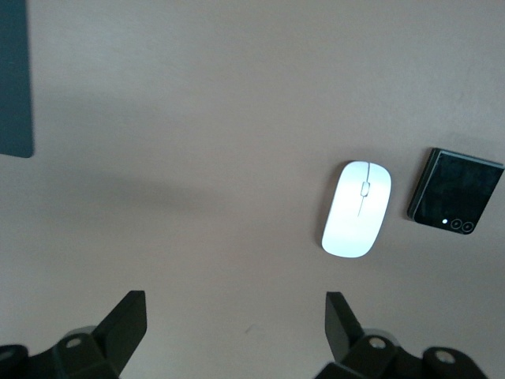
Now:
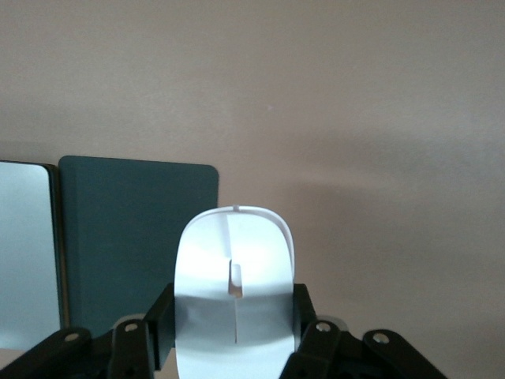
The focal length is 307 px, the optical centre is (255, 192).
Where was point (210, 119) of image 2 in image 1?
out of view
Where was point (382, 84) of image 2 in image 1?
out of view
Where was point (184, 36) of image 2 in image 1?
out of view
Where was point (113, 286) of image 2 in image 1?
out of view
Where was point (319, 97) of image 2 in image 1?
out of view
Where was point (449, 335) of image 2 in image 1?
[255, 157]
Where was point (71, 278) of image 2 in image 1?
out of view
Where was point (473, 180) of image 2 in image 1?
out of view
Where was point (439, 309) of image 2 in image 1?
[245, 128]
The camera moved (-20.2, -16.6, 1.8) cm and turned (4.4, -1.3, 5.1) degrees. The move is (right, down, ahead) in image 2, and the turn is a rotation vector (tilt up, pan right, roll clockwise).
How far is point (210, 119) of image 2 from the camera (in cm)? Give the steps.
Match in image 1: out of view, so can't triangulate
Estimated depth ≈ 29.0 cm
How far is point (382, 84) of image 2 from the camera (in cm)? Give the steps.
Match in image 1: out of view, so can't triangulate
Estimated depth ≈ 27.7 cm
